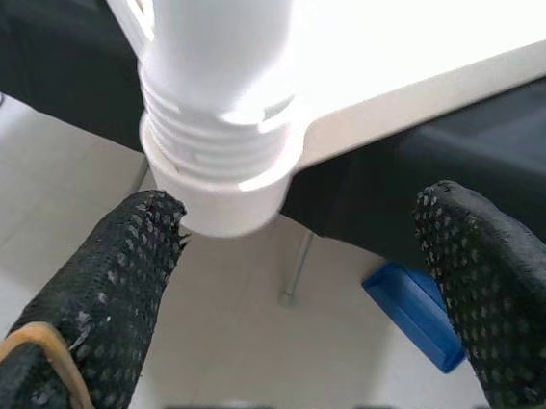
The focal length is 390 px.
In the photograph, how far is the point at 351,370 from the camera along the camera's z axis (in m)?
0.828

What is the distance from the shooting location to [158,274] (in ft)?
0.277

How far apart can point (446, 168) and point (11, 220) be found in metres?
1.011

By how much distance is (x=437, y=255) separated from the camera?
0.292 ft

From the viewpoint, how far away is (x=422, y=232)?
0.096 meters

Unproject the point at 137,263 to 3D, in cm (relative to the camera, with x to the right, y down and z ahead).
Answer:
(-2.6, 1.1, 7.4)

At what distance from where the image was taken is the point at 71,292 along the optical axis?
2.39 inches

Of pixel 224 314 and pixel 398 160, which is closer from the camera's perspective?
pixel 398 160

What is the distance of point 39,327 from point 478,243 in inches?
2.99

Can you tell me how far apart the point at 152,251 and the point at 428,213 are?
0.209 feet

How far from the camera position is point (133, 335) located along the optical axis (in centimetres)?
7.1

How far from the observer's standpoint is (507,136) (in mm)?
246

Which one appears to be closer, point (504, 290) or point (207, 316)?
point (504, 290)

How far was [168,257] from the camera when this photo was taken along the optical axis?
90mm

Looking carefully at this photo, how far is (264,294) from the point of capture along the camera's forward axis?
891 millimetres

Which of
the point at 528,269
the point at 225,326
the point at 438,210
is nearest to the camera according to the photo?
the point at 528,269

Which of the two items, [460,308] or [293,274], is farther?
[293,274]

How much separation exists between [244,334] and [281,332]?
8.1 centimetres

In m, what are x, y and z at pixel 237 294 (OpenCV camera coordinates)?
(-0.081, 0.205, 0.884)

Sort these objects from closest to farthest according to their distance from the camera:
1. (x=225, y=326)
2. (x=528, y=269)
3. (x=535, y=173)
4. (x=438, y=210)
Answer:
(x=528, y=269) → (x=438, y=210) → (x=535, y=173) → (x=225, y=326)

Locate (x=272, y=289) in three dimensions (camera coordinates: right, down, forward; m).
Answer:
(-0.003, 0.194, 0.900)

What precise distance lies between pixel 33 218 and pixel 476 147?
3.275 ft

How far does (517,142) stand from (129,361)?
0.257 m
